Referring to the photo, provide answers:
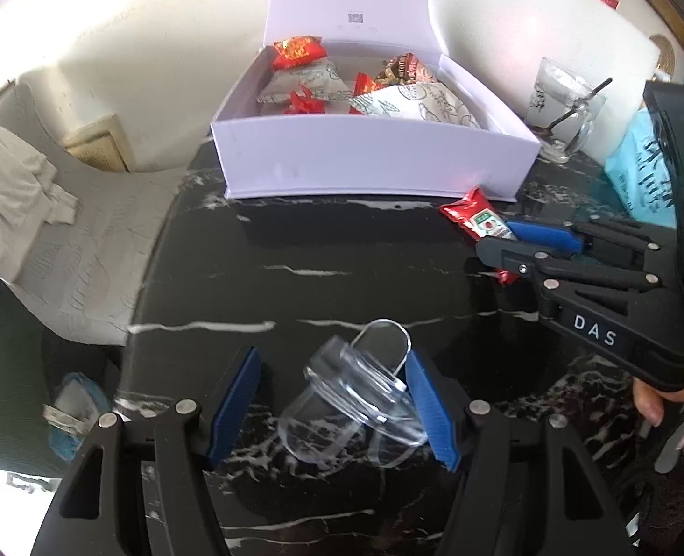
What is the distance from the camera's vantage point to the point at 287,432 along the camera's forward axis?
0.114 metres

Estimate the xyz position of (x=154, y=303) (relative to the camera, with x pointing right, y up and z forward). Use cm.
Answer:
(-11.0, -1.6, 14.2)

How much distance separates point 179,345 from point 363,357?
0.096 m

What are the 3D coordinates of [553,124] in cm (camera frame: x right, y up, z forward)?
(23.3, 16.5, 21.4)

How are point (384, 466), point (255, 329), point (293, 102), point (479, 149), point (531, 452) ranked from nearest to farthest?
1. point (531, 452)
2. point (384, 466)
3. point (255, 329)
4. point (479, 149)
5. point (293, 102)

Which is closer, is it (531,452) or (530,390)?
(531,452)

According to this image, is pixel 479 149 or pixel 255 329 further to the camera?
pixel 479 149

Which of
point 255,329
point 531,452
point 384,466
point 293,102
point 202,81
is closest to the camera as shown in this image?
point 531,452

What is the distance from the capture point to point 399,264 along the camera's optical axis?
0.538 ft

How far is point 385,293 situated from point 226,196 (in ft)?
0.418

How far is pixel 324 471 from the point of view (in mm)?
105

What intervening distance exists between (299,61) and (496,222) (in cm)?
22.4

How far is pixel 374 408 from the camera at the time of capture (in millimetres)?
119

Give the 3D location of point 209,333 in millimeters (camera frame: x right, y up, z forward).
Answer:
(-69, -29, 136)

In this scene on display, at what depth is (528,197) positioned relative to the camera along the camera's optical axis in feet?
0.686

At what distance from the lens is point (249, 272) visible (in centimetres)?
15.6

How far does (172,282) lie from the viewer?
150 mm

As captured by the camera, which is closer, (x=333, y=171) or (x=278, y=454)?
(x=278, y=454)

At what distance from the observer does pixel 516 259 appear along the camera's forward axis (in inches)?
5.26

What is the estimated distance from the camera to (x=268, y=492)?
0.098 metres

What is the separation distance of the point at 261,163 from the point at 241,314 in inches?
3.63

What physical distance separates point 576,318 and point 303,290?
13.2 centimetres

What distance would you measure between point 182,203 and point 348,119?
13.4cm
